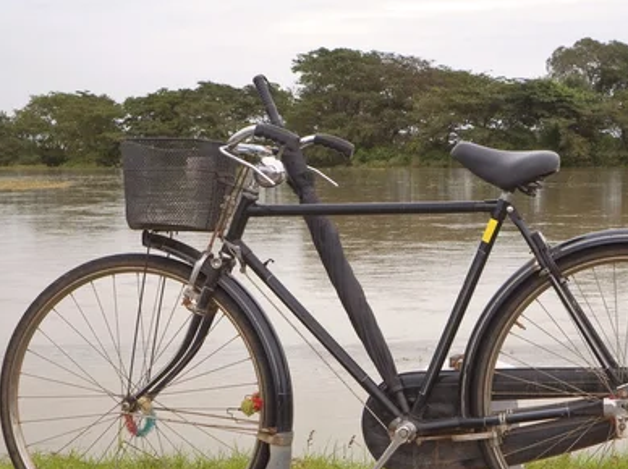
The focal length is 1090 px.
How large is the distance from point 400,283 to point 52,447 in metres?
3.96

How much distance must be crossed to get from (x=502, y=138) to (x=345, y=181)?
50.6 ft

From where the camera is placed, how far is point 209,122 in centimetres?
2755

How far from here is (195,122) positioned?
28103mm

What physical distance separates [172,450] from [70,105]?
43496 mm

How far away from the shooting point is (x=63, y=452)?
4189 millimetres

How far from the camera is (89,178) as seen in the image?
30796mm

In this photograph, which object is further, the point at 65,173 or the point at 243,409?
the point at 65,173

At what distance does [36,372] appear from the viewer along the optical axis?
532 cm

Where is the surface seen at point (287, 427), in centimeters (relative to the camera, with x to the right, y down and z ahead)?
(-7, 48, 273)

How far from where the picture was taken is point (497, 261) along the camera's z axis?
9.01 m

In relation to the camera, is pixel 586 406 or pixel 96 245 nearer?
pixel 586 406

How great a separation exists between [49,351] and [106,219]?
8.66m

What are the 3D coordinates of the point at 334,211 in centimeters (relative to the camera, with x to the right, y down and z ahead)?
(5, -6, 265)

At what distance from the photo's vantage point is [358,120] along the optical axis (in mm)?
44086

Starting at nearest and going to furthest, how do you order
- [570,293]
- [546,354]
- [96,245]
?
1. [570,293]
2. [546,354]
3. [96,245]

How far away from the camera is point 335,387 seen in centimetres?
495

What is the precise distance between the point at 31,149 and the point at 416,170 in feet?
68.7

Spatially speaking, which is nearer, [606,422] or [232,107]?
[606,422]

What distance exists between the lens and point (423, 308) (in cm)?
692

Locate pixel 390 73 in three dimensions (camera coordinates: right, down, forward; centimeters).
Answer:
(325, -681, 4595)

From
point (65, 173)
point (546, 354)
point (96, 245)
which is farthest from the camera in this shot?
point (65, 173)

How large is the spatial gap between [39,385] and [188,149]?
2785 mm
